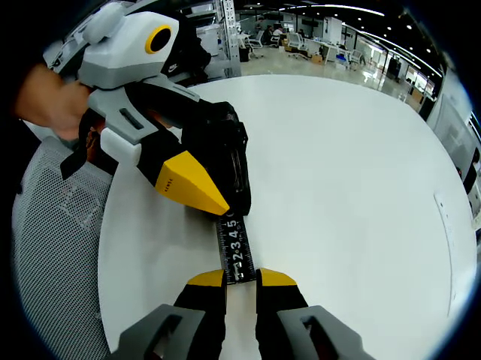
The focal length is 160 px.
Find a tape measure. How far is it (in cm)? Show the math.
Position in the image: (236, 256)
Edge pixels: (220, 251), (248, 245)
Size in the image = sqrt((248 - 220)**2 + (251 - 245)**2) = 29 px
Physical size ~ 2.1 cm
Depth = focal length * physical size / size in the image = 160 * 2.1 / 29 = 11.6 cm
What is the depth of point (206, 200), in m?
0.101
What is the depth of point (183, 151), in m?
0.098
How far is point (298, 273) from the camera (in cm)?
11.9
